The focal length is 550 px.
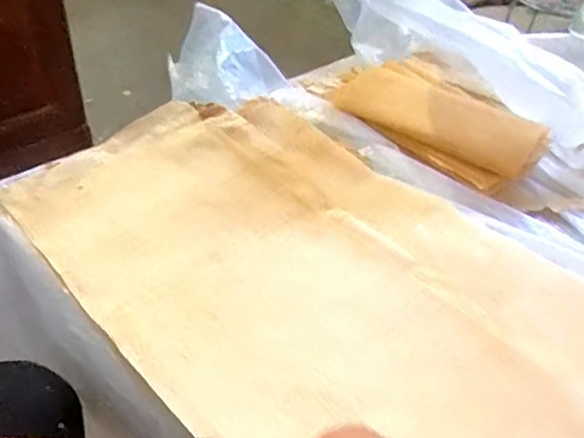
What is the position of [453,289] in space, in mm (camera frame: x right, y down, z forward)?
(157, 68, 535)

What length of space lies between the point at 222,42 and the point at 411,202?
38.1 centimetres

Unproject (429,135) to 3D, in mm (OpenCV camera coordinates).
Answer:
(176, -108, 707)

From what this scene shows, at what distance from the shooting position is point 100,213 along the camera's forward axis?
60.2 centimetres

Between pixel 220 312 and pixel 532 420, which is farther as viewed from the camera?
pixel 220 312

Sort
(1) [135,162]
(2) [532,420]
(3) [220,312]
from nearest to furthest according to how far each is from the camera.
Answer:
1. (2) [532,420]
2. (3) [220,312]
3. (1) [135,162]

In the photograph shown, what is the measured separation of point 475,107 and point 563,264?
0.24m

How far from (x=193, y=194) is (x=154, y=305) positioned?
15.6 cm

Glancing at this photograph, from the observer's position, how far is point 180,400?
434 millimetres

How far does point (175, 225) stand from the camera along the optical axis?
1.951 feet

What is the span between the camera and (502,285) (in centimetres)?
53.5

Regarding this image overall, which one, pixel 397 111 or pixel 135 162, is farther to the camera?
pixel 397 111

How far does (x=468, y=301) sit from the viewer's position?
0.52 m

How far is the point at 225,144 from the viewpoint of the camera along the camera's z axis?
67.8cm

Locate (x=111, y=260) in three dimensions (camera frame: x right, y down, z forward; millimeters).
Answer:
(-182, 42, 556)

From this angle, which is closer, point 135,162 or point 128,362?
point 128,362

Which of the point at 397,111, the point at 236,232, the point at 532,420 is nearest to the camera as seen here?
the point at 532,420

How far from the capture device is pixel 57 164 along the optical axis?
0.67 metres

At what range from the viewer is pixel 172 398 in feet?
1.43

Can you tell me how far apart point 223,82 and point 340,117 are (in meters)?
0.17

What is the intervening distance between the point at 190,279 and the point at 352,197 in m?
0.21

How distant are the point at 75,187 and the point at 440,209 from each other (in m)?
0.42

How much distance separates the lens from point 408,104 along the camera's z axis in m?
0.74
